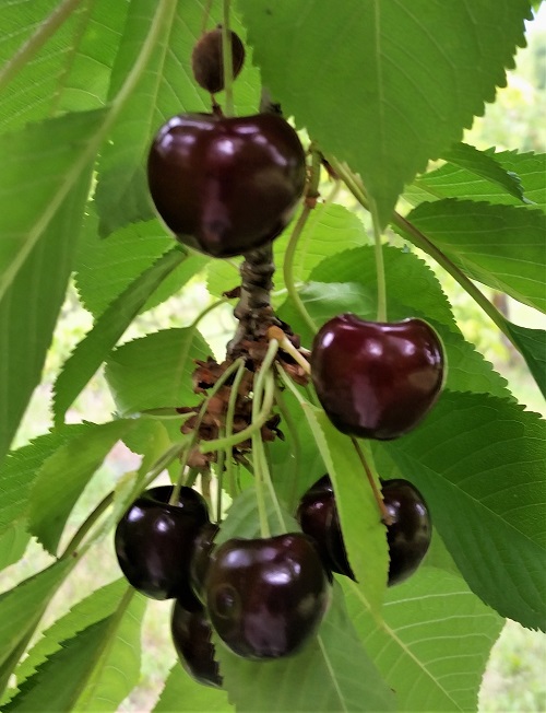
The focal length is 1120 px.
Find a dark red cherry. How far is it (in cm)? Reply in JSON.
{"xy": [226, 179], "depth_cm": 17.5}
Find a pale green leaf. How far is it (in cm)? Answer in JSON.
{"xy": [108, 330], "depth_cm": 22.9}
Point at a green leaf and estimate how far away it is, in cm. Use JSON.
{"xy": [401, 306], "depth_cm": 23.7}
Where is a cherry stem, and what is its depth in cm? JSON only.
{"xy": [296, 236], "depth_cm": 22.7}
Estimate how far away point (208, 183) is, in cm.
17.5
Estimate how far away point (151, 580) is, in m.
0.212
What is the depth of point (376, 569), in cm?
18.7
